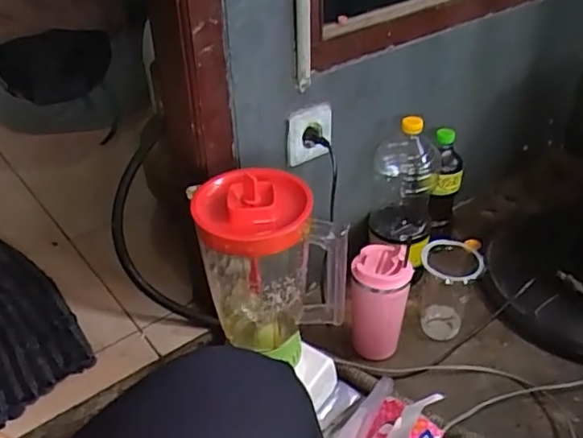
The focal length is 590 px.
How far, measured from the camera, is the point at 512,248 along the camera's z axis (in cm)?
104.3

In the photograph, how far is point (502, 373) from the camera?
2.913 ft

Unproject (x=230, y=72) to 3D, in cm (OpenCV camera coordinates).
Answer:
(-7.6, -18.4, 74.0)

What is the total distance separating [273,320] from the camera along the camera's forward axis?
2.414 feet

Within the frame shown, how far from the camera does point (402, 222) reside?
3.221ft

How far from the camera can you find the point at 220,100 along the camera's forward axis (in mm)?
742

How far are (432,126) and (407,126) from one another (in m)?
0.166

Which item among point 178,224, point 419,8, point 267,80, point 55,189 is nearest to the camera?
point 267,80

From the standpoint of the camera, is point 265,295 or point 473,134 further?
point 473,134

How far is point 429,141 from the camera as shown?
3.408 ft

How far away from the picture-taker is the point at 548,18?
43.68 inches

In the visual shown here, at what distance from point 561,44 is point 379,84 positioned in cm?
51.2

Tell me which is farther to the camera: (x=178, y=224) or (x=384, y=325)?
(x=178, y=224)

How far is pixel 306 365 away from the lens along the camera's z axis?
810 millimetres

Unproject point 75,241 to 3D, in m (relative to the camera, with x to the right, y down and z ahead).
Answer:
(-0.404, 0.043, 1.104)

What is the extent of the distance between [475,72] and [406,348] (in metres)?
0.496

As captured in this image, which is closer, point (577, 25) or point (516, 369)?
point (516, 369)

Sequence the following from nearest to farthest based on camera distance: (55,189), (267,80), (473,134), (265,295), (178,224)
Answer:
1. (265,295)
2. (267,80)
3. (178,224)
4. (473,134)
5. (55,189)

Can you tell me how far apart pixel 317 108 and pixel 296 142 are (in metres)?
0.057

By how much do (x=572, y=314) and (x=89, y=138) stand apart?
1.085 meters

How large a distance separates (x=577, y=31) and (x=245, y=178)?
91.0 cm

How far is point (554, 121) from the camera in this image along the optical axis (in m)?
1.322

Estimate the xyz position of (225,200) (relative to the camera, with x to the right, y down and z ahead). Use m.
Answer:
(-0.071, -0.020, 0.635)
